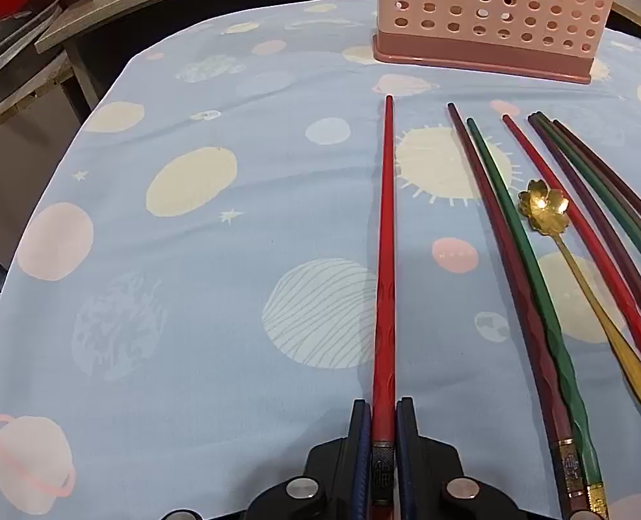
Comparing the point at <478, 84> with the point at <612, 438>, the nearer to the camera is the point at <612, 438>.
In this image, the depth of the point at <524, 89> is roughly 24.2 cm.
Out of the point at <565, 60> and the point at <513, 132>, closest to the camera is the point at <513, 132>.
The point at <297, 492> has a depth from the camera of 6.9 cm.
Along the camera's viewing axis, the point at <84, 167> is 22.1 cm out.
